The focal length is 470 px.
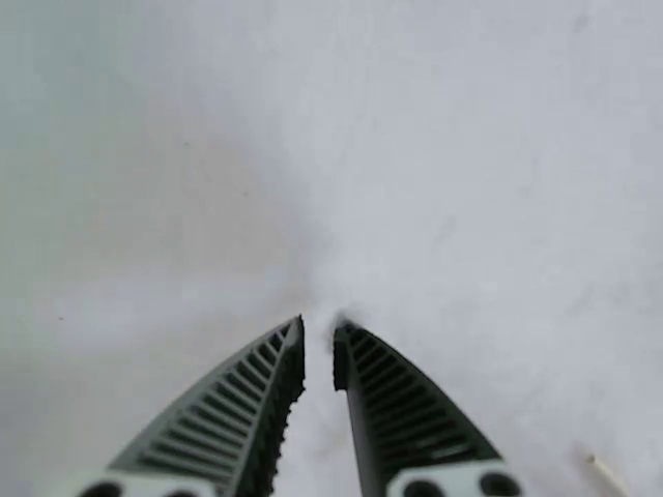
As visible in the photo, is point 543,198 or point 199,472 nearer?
point 199,472

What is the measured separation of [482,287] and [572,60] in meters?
0.071

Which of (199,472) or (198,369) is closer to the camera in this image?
(199,472)

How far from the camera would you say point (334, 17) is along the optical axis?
0.133 metres

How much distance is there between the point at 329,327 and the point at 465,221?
0.052 meters

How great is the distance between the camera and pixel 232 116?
13.5 cm

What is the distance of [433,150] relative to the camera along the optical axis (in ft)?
0.451

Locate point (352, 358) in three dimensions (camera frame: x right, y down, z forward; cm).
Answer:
(0.5, 2.6, 11.4)

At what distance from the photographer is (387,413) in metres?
0.095

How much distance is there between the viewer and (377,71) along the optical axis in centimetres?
13.5

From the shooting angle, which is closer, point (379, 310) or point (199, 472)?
point (199, 472)

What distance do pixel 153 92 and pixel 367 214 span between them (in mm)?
70

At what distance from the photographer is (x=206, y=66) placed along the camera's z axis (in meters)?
0.134

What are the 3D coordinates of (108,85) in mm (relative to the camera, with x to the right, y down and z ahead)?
(-64, -47, 133)

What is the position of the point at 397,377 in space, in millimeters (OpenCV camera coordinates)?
(15, 29, 105)

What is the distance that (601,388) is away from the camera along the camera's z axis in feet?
0.482

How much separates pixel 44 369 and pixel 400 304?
10.9 cm

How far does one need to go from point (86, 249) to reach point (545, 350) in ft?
0.465

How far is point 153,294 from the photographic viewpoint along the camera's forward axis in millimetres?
140

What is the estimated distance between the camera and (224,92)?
0.134m

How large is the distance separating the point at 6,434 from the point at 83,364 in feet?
0.110
